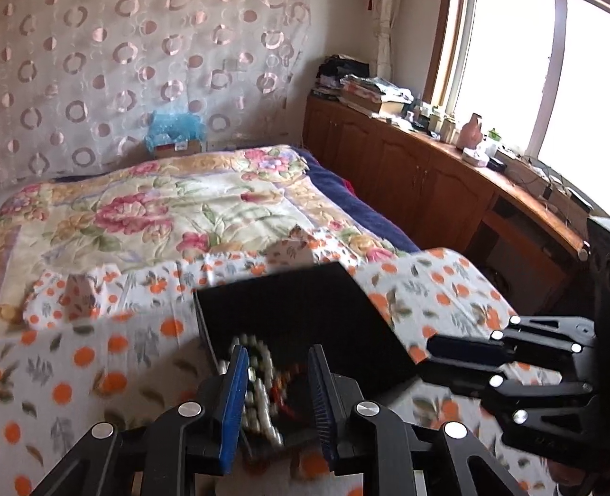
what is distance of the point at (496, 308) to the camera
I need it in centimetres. 33.9 centimetres
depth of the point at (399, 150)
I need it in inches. 58.1 inches
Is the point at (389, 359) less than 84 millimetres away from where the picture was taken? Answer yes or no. no
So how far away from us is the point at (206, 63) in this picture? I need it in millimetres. 1524 millimetres
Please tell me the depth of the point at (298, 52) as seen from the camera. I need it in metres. 1.734 metres
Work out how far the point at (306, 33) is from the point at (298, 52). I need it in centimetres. 17.0 centimetres
